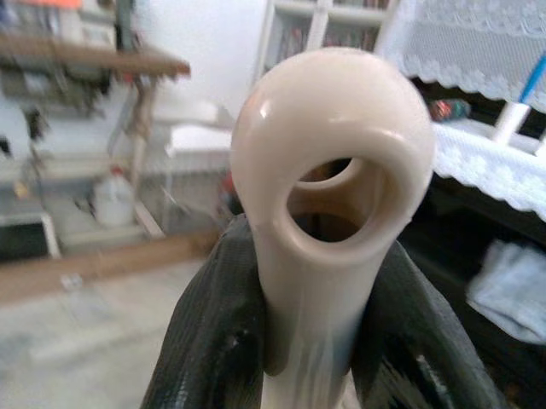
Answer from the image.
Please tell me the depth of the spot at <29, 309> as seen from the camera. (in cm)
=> approx. 94.6cm
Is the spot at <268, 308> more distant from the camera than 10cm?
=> no
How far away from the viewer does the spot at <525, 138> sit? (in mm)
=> approx. 872mm
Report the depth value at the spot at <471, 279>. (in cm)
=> approx. 78.1cm
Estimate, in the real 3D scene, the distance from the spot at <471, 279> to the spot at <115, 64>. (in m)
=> approx. 1.061m
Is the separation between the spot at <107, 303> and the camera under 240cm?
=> yes
